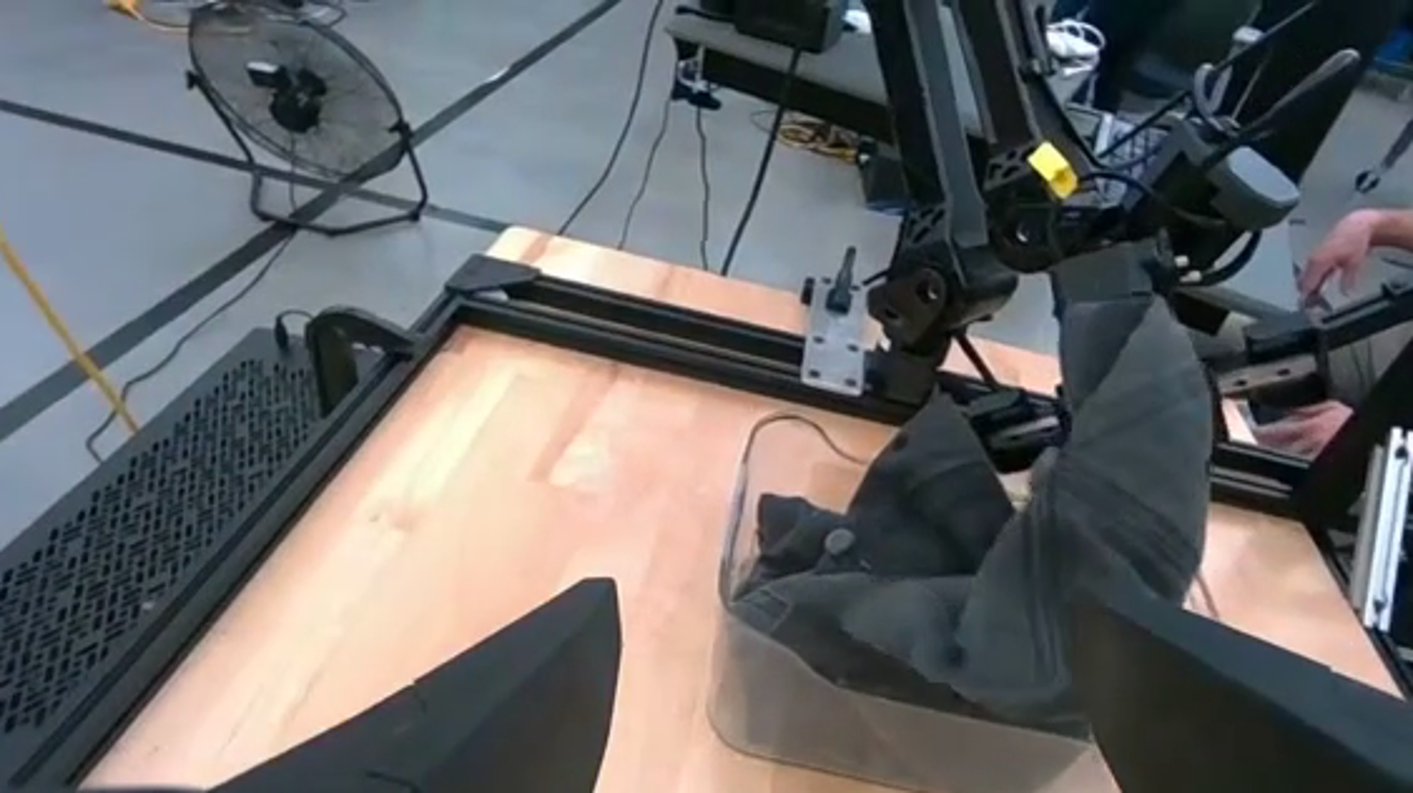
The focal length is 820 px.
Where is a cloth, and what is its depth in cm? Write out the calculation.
Position in the image: (914, 590)
Opposite edges: (826, 677), (1212, 438)
Span in the image = √((1212 − 826)² + (677 − 438)²) = 454 px
Actual span ≈ 19.8 cm
Distance from the camera = focal length × actual span ÷ span in the image = 820 × 19.8 ÷ 454 = 35.8 cm
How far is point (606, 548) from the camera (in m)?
0.513
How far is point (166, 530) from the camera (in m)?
0.794
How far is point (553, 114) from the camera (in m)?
3.375
